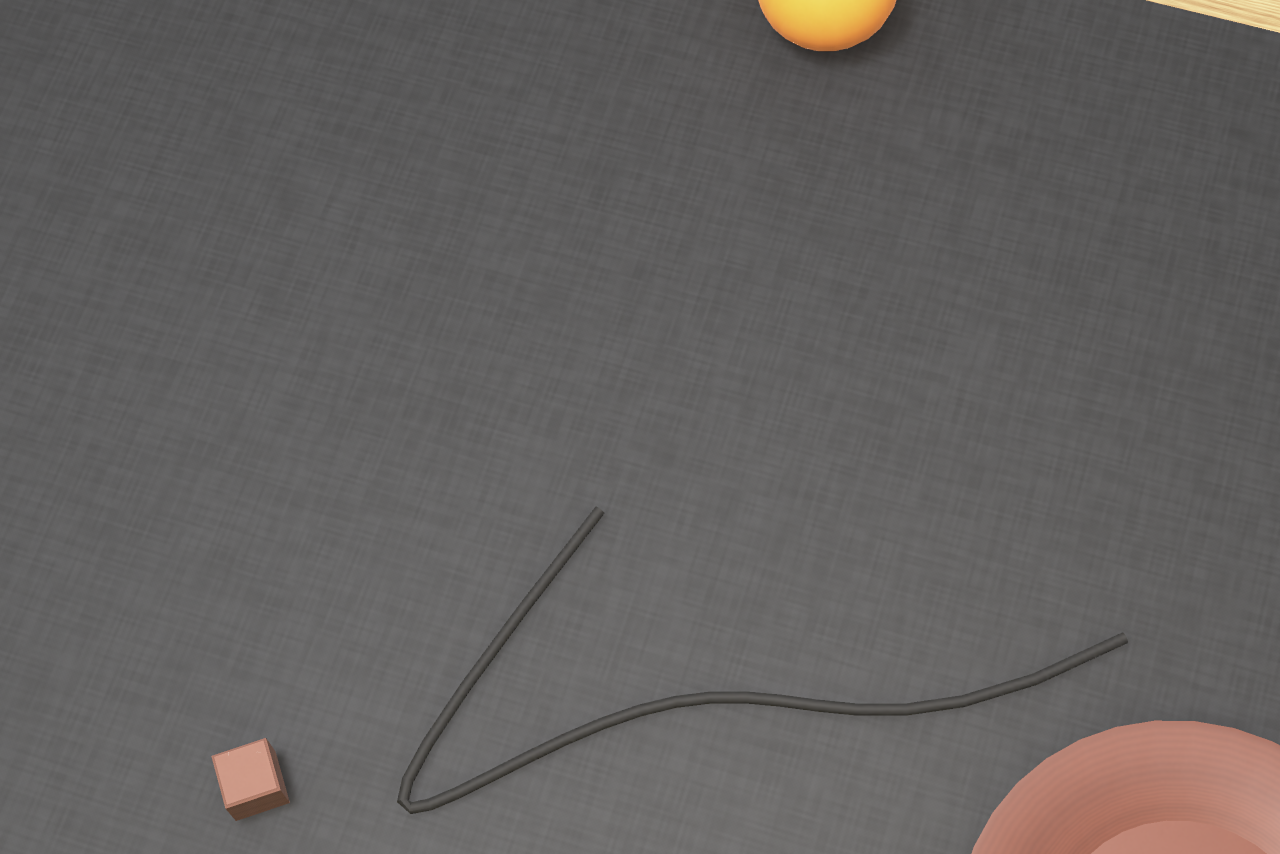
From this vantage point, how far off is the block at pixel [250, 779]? Approx. 109.3cm.
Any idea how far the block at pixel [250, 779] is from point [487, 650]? Approx. 13.3cm.
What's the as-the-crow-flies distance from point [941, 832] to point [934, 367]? Approx. 24.9cm.
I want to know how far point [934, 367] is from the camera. Approx. 119.6cm.
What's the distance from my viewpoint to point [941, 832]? Approx. 109.7cm.
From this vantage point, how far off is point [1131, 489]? Approx. 116.4cm.
